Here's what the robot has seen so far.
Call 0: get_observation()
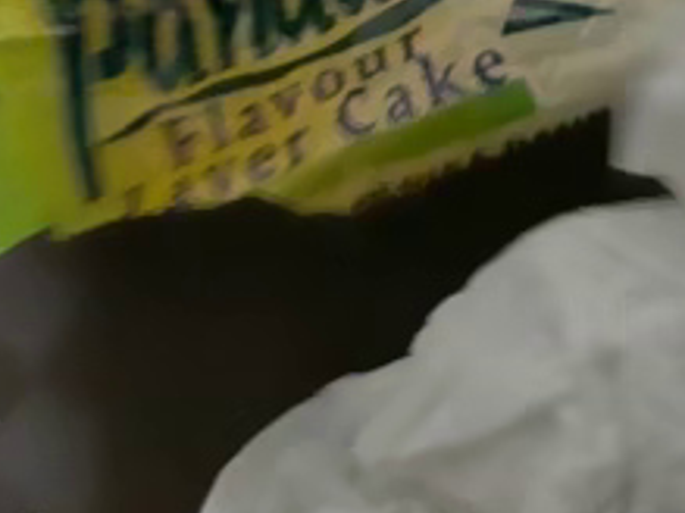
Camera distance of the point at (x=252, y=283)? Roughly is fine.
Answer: about 11 cm
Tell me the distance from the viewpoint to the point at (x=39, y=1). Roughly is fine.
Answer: about 10 cm
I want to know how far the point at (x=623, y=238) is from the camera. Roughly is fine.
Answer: about 9 cm
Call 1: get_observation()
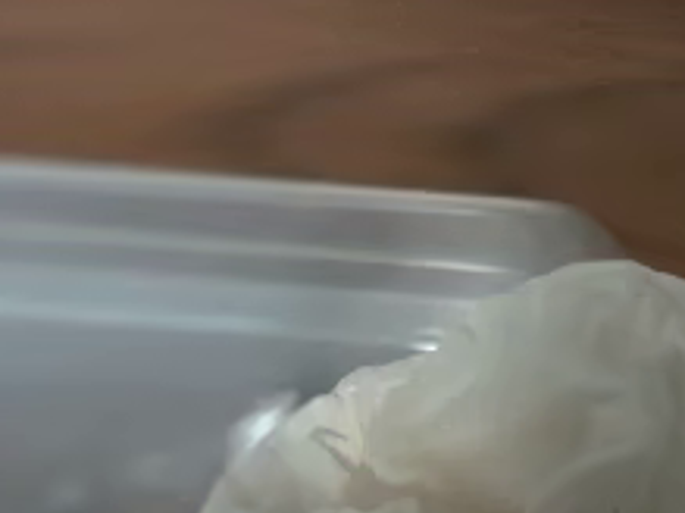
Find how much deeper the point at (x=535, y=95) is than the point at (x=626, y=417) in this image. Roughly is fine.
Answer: about 28 cm
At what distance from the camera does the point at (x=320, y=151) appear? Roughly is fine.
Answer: about 38 cm
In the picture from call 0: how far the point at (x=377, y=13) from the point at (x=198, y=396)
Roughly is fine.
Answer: about 5 cm
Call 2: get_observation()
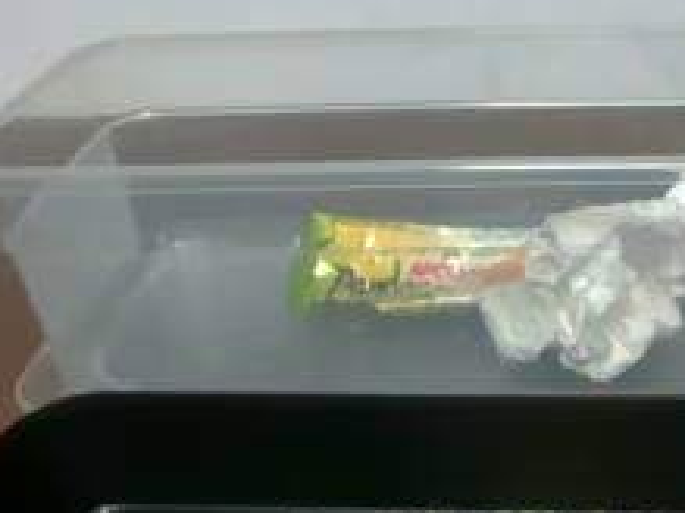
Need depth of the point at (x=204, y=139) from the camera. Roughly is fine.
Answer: about 47 cm
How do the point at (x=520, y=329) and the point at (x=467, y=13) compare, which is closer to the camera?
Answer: the point at (x=520, y=329)
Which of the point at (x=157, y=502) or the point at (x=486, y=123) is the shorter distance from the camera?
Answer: the point at (x=157, y=502)
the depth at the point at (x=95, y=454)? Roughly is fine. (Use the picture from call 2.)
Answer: about 35 cm
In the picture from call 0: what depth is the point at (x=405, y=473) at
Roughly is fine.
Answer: about 10 cm
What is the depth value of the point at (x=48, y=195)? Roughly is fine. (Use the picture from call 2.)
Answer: about 36 cm
